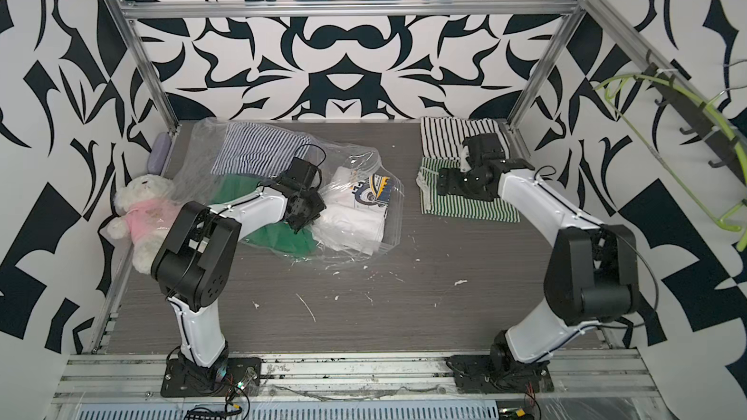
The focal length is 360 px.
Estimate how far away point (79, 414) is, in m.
0.710
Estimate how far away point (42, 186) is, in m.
0.714
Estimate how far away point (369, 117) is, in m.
1.256
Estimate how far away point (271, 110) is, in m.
1.236
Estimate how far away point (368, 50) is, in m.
1.067
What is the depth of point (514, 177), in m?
0.628
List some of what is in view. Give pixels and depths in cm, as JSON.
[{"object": "clear plastic vacuum bag", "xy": [363, 216], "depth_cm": 97.7}, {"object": "white printed t-shirt", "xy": [354, 215], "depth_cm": 98.2}, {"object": "blue white striped garment", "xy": [245, 148], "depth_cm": 105.7}, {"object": "white teddy bear pink shirt", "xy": [145, 205], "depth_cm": 91.8}, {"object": "aluminium frame", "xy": [546, 398], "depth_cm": 72.8}, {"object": "white slotted cable duct", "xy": [114, 415], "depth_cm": 70.9}]
